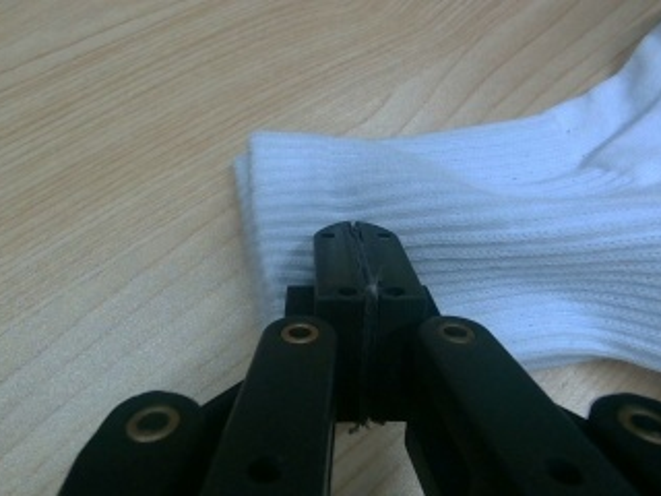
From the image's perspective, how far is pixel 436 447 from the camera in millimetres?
68

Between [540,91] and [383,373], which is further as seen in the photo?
[540,91]

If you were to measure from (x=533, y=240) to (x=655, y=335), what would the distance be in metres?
0.031

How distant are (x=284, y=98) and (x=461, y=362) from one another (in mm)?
105

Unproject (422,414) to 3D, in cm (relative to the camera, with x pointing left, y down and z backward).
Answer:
(-1.5, 2.7, -7.3)

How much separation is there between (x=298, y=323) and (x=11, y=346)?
8.4cm

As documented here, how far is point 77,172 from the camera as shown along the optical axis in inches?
5.08

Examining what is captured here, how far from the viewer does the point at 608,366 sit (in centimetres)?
9.9

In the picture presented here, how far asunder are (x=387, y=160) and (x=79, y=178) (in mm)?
90

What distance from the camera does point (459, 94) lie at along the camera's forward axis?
0.472ft

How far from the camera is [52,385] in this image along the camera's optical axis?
0.345 feet

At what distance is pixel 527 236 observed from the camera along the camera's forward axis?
100 mm

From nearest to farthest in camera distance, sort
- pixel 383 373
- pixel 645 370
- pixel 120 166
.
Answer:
pixel 383 373
pixel 645 370
pixel 120 166

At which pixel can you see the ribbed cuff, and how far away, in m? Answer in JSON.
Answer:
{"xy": [542, 238], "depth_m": 0.100}

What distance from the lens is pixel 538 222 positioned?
10.0 centimetres

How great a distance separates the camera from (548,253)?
0.100m

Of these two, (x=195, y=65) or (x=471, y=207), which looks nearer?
(x=471, y=207)

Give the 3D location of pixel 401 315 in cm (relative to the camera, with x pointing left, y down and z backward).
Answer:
(-1.2, 1.1, -7.7)
